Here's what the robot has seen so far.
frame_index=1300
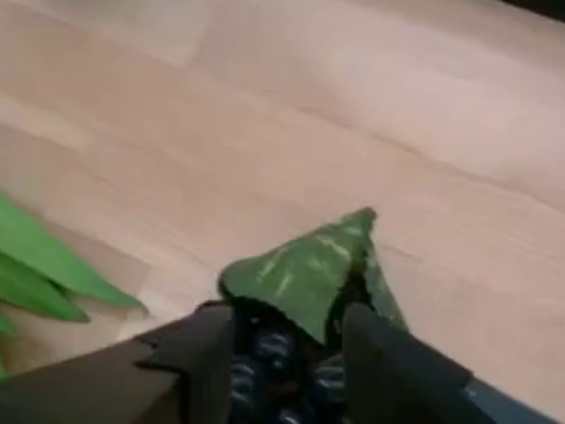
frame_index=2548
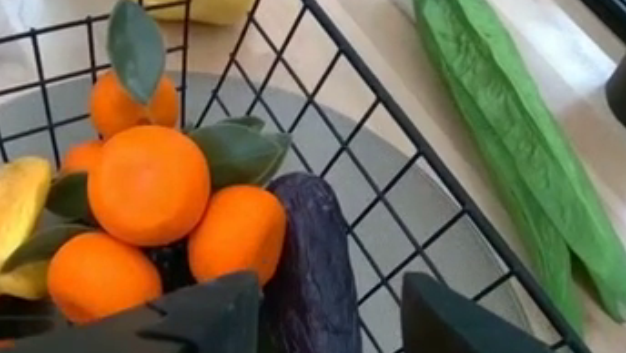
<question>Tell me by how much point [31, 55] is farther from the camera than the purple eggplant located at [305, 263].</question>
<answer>approx. 13.8 centimetres</answer>
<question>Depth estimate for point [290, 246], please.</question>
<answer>approx. 23.0 centimetres</answer>
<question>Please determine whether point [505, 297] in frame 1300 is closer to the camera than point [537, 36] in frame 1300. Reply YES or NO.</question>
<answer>YES</answer>
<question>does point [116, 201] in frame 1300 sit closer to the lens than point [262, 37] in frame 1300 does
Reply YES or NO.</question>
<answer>YES</answer>
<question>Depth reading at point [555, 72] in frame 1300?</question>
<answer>approx. 28.7 centimetres</answer>
